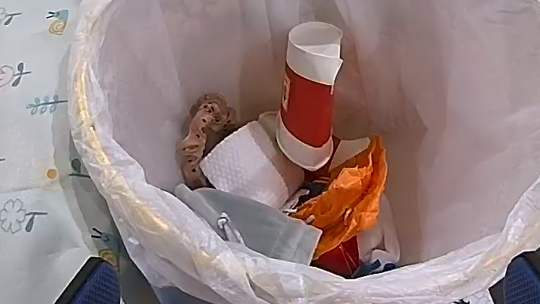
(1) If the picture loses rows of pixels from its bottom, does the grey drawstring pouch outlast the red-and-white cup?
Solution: No.
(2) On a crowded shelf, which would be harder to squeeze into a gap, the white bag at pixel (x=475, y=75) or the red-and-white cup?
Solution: The white bag.
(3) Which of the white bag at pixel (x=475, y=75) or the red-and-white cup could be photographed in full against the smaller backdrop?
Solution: The red-and-white cup.
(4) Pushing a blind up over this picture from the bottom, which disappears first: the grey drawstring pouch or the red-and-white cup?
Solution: The grey drawstring pouch.
